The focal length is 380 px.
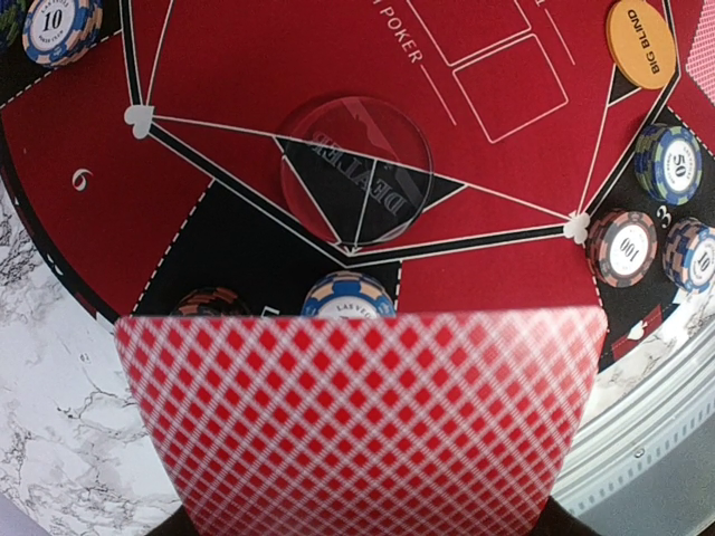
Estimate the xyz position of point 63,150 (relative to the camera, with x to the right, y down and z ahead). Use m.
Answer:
(-0.146, -0.061, 0.136)

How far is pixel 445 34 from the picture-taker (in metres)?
0.13

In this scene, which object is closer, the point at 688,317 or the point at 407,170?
the point at 407,170

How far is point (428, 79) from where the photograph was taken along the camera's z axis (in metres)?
0.14

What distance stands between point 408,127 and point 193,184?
0.306ft

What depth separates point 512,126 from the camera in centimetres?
14.6

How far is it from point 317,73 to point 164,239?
99mm

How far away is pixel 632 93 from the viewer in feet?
0.46

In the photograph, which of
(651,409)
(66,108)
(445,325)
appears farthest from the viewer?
(651,409)

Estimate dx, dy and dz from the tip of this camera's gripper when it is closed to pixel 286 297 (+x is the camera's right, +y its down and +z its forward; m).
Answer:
(-0.036, -0.043, 0.074)

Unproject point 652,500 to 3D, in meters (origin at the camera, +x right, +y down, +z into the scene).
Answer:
(0.315, 0.246, 0.277)

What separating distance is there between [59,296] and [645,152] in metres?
0.32

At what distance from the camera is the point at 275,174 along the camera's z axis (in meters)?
0.15

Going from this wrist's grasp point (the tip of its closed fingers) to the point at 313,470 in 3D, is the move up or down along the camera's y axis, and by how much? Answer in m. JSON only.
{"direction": "up", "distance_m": 0.026}

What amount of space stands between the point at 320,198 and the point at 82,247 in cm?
12.5

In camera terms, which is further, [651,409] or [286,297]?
[651,409]

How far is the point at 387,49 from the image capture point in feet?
0.44

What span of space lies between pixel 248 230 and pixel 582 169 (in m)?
0.16

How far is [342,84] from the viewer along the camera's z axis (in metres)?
0.14

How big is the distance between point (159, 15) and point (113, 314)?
0.482 feet

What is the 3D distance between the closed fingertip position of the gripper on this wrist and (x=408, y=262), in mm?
95

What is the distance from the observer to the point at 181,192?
0.15m

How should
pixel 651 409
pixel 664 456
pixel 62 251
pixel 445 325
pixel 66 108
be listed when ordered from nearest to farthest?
1. pixel 445 325
2. pixel 66 108
3. pixel 62 251
4. pixel 651 409
5. pixel 664 456

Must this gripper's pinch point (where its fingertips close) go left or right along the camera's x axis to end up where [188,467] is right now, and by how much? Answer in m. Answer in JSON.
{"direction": "left", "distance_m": 0.028}

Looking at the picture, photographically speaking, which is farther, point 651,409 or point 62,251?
point 651,409

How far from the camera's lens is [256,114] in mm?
140

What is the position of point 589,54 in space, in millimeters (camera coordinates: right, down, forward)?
(105, -104, 134)
